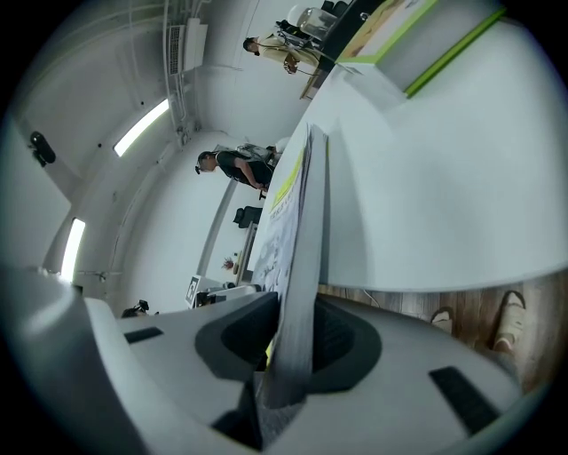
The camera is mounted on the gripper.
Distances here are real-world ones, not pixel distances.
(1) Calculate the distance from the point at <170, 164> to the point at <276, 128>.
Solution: 2.70 metres
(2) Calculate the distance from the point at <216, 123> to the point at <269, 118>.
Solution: 1.48 metres
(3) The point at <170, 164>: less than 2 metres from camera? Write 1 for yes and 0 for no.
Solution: 0
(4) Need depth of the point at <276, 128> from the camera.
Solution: 2.85 metres
